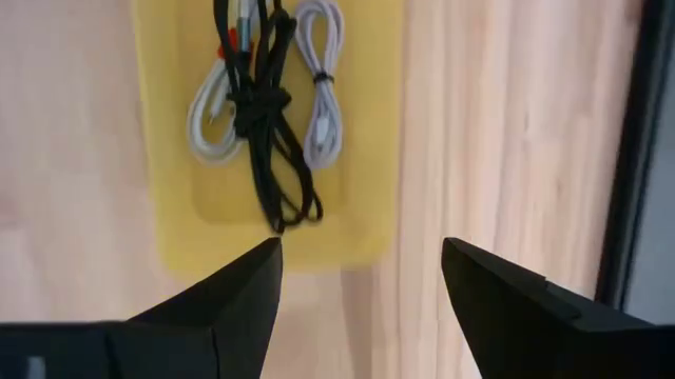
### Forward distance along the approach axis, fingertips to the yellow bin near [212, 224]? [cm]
12.1

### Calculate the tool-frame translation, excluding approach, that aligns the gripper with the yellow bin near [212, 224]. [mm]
left: 97 and down: 51

